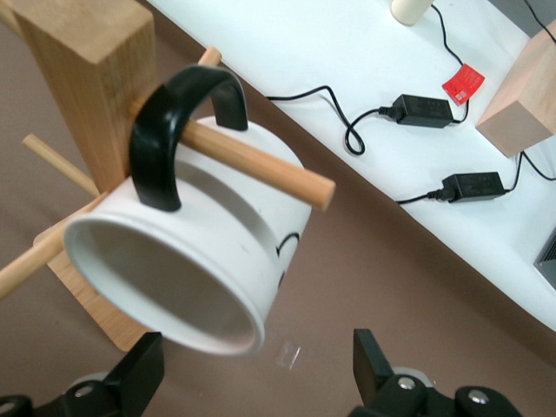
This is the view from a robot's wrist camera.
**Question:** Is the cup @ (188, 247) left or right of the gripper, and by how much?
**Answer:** 2.0 cm to the left

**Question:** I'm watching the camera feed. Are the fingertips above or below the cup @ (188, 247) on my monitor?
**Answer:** below

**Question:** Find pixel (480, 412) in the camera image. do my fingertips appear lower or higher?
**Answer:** higher

